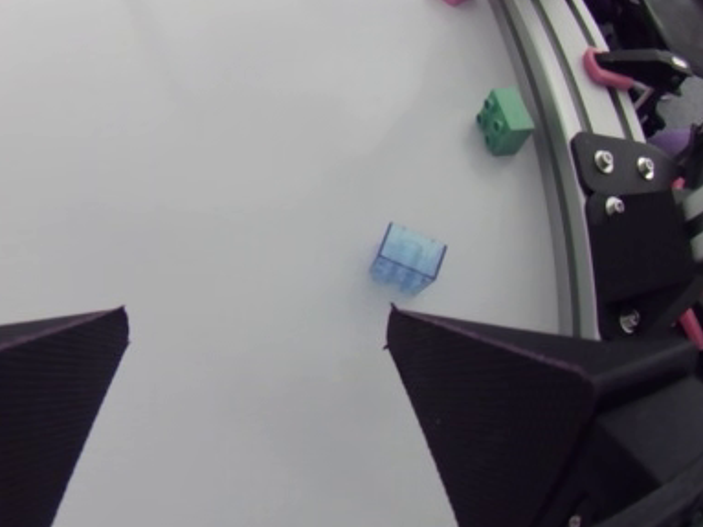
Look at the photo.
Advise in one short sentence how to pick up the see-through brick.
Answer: Grip it gently by two opposite sides and lift it straight up.
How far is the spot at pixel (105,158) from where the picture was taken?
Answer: 232 mm
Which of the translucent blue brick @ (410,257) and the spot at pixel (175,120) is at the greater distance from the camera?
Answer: The spot at pixel (175,120)
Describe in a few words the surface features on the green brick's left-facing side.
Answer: Small raised round studs
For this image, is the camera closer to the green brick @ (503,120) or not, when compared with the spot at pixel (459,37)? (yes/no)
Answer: Yes
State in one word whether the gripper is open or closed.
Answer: Open
